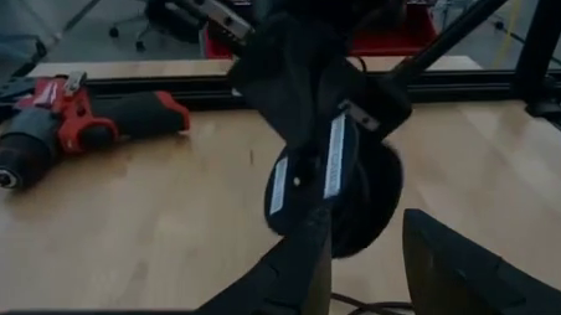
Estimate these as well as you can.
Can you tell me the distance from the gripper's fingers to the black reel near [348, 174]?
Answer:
around 2.7 inches
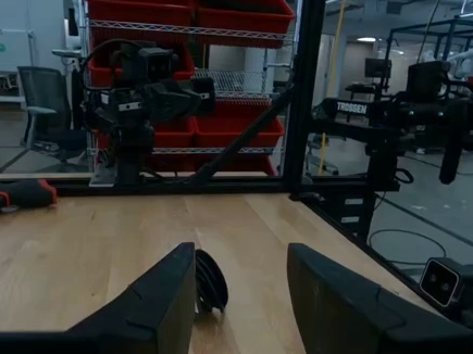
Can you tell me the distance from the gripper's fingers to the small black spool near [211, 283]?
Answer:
around 10.6 inches
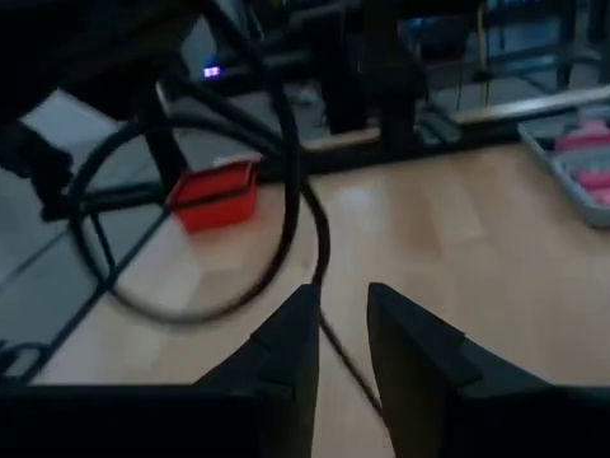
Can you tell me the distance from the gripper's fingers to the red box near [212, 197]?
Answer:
around 17.5 inches
